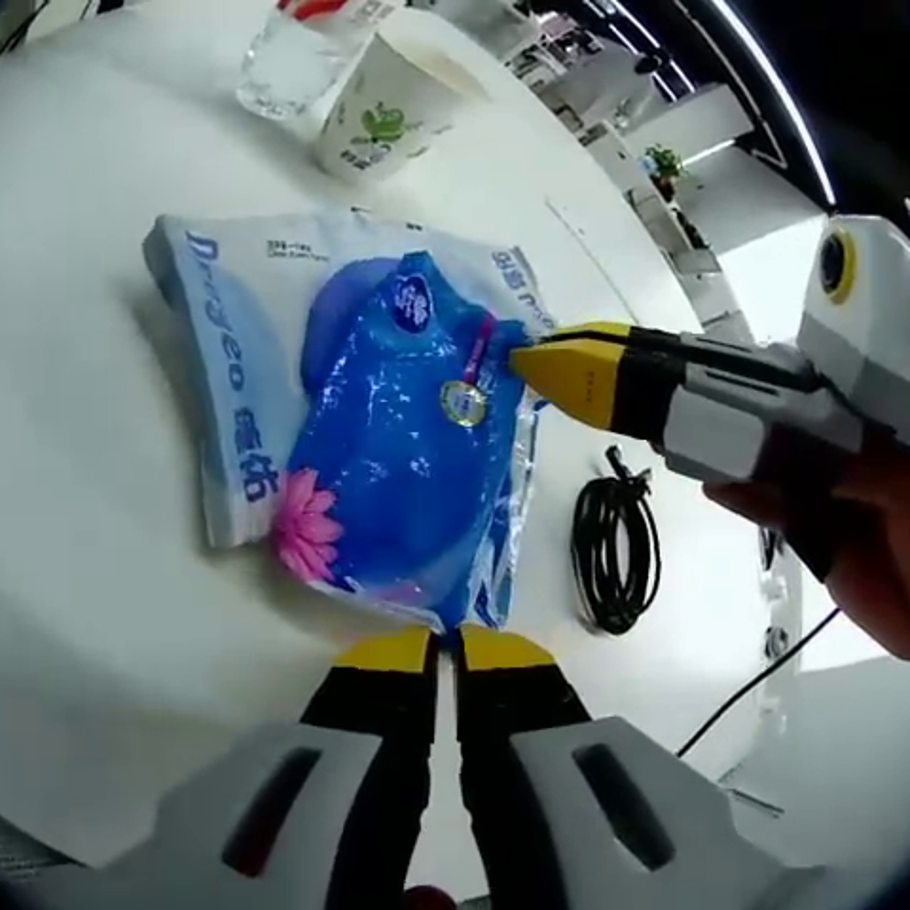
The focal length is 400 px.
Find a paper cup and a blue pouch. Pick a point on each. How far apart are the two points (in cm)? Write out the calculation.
Paper cup: at (399, 131), depth ≈ 13.9 cm
Blue pouch: at (399, 473), depth ≈ 12.4 cm
Gap across the image ≈ 15.1 cm
Depth gap = 13.9 - 12.4 = 1.5 cm
Total distance = sqrt(gap across the image^2 + depth gap^2) = sqrt(15.1^2 + 1.5^2) = 15.2 cm
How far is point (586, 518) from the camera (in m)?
0.230
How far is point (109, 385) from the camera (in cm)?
9.1
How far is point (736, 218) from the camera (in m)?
3.166
